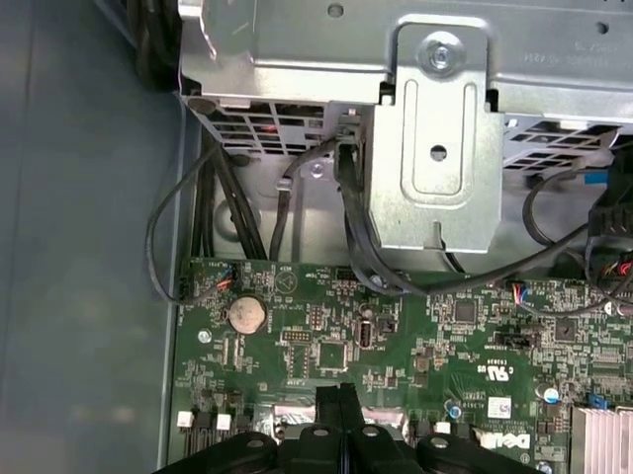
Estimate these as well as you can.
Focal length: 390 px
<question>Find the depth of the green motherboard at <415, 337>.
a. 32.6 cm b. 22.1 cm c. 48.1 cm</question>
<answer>b</answer>
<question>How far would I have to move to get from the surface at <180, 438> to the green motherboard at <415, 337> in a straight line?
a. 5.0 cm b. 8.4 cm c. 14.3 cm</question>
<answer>c</answer>
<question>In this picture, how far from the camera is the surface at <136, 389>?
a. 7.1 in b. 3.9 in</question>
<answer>a</answer>
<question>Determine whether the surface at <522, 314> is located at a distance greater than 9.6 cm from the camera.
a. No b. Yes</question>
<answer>b</answer>
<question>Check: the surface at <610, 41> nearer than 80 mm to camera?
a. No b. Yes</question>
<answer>a</answer>
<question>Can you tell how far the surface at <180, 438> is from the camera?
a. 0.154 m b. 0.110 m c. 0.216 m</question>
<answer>c</answer>
